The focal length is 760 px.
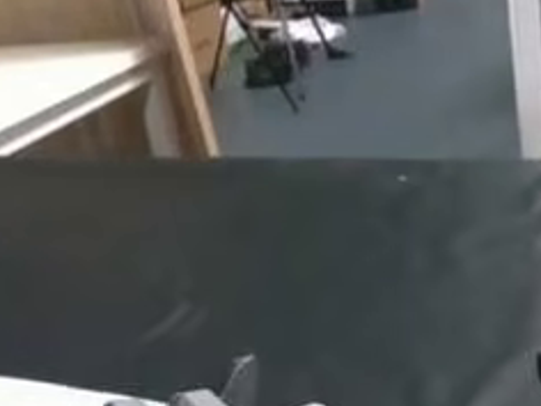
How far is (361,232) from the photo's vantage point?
1.802 feet

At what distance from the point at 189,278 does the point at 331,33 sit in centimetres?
433.9

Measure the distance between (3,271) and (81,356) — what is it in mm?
165

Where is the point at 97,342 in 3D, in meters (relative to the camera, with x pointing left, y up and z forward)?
(0.107, -0.088, 0.492)

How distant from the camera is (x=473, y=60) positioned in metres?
3.746

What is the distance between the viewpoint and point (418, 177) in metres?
0.614

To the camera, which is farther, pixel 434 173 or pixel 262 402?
pixel 434 173

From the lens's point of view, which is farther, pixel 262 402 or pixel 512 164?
pixel 512 164

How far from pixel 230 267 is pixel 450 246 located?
15.6 cm

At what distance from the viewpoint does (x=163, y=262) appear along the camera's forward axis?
0.573 m

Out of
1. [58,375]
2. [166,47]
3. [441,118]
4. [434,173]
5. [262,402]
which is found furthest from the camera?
[441,118]

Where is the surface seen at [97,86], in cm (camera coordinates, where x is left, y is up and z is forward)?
(27.5, 19.0, 126.5)

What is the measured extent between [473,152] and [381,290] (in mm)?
2336

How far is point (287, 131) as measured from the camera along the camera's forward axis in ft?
10.820

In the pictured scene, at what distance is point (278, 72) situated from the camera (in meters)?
3.951

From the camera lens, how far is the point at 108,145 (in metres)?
1.487

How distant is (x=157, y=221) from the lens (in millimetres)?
640

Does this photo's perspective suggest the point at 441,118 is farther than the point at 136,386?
Yes

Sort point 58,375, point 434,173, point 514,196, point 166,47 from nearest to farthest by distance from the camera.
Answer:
point 58,375 → point 514,196 → point 434,173 → point 166,47

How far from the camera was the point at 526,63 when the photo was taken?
1.181 meters

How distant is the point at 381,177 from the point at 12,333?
30.3 cm

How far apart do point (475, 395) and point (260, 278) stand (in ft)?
0.630

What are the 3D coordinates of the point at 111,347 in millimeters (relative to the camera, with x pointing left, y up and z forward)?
(97, -89, 483)
